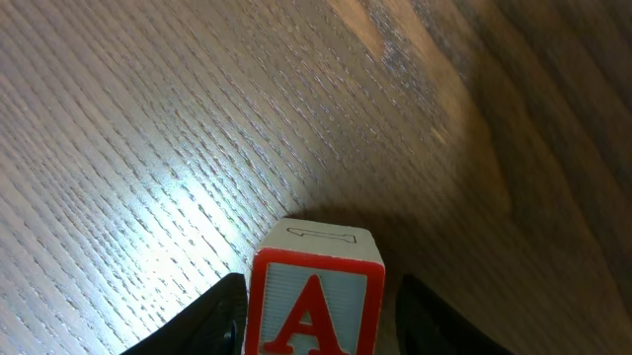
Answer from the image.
Between the spot at pixel (183, 154) and the spot at pixel (263, 282), the object deeper in the scene is the spot at pixel (183, 154).
Going straight from the spot at pixel (292, 160) to the spot at pixel (263, 282) covers 39 millimetres.
In this image, the depth of the spot at pixel (513, 161) is roughly 95 millimetres.
From the lens, the spot at pixel (487, 162) is about 95 millimetres away.
From where the picture was taken, the spot at pixel (362, 183) is about 98 millimetres away.
Straight-line distance, the spot at pixel (362, 183) to the spot at pixel (487, 162): 38 millimetres.
The real-world distance between the spot at pixel (513, 161) and the spot at pixel (183, 154) is approximately 100 millimetres.
